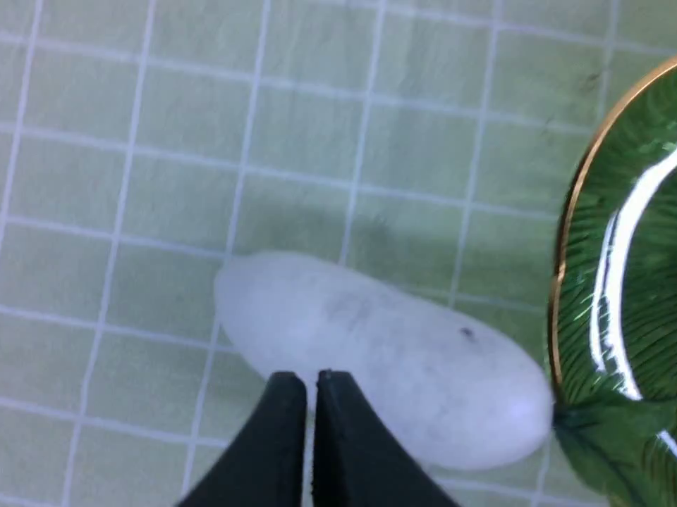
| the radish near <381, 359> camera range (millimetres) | 212 |
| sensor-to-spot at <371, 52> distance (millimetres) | 273 |
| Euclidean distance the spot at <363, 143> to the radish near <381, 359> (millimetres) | 101 |
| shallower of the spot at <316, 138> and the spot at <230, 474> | spot at <230, 474> |
